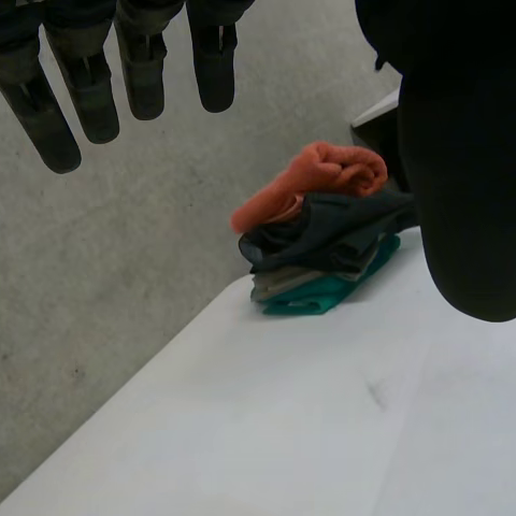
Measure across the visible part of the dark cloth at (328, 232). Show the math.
True size ≈ 22.9 cm
Opposite edges: (242, 235), (401, 230)
Size in pixels = √((401 - 242)² + (235 - 230)²) = 159 px
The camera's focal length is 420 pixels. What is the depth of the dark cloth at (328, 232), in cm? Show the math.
Depth = focal length × true size / size in pixels = 420 × 22.9 / 159 = 60.5 cm
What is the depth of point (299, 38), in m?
1.545
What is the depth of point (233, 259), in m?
1.048
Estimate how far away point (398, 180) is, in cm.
180.0
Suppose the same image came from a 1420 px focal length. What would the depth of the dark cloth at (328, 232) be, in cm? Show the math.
Depth = focal length × true size / size in pixels = 1420 × 22.9 / 159 = 204.5 cm
